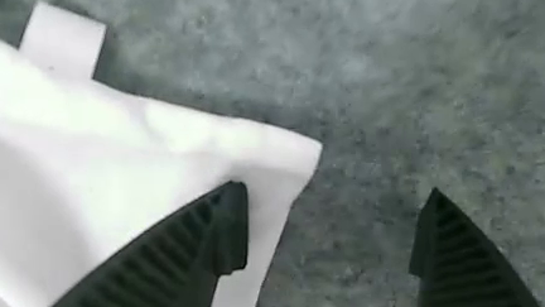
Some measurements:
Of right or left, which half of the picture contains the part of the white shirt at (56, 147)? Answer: left
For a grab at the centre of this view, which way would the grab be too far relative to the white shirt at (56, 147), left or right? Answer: right
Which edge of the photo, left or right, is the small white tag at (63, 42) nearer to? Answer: left
